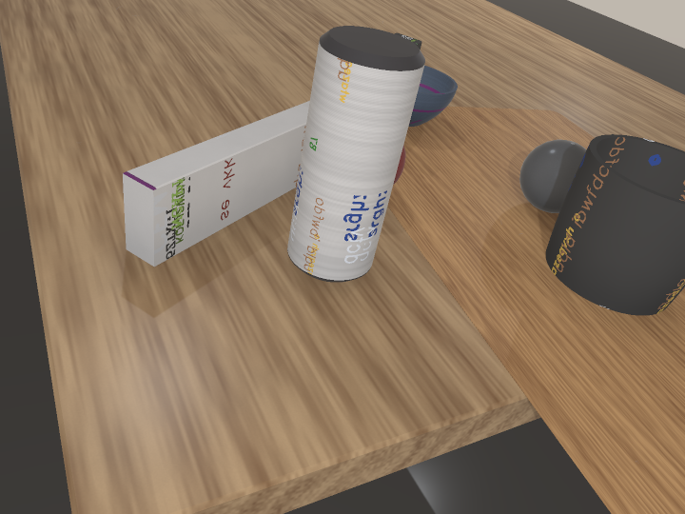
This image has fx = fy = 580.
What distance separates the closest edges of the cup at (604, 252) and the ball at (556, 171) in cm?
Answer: 1.1 cm
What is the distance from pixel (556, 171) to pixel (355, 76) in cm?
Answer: 22.0 cm
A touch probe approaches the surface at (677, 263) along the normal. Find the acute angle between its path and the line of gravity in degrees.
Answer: 88°
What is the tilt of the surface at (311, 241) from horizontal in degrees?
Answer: 90°
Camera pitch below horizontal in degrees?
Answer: 35°
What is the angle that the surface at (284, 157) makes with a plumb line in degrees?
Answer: 0°
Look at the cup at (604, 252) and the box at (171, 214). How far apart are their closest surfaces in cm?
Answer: 16.9 cm
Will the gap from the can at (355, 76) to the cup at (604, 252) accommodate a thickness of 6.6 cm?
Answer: yes
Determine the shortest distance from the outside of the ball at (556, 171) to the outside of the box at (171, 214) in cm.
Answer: 14.4 cm
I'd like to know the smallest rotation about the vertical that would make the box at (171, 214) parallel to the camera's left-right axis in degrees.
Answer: 57°
